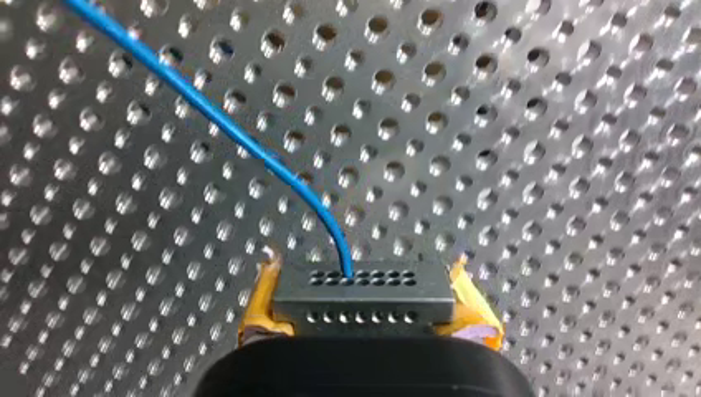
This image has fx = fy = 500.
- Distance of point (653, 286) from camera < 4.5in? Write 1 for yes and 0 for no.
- 0
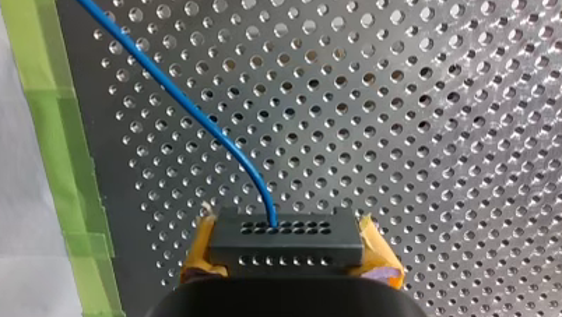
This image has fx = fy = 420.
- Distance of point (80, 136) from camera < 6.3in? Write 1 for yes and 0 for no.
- 0
